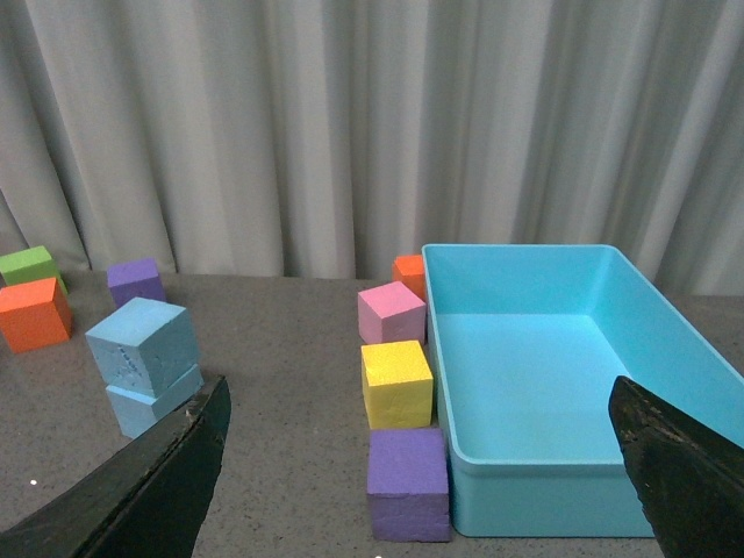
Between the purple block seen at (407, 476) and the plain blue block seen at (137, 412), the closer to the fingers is the purple block.
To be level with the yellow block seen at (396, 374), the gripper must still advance 254 millimetres.
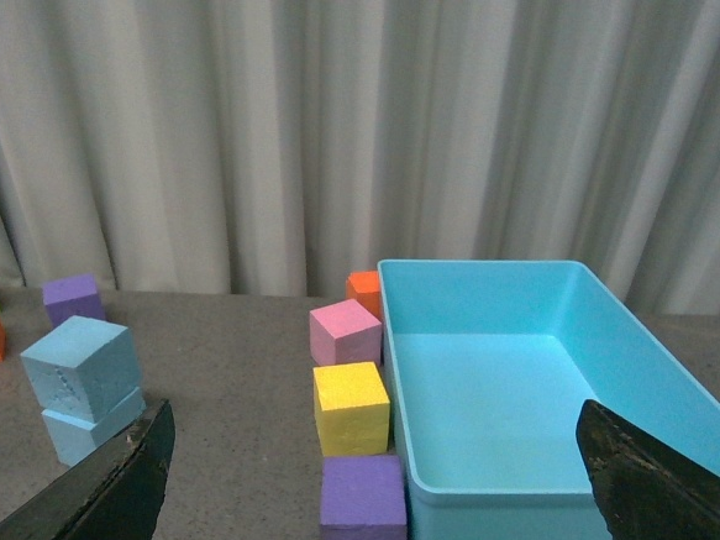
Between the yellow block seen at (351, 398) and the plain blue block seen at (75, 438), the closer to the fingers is the yellow block.
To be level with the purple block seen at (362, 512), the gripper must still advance 144 millimetres.
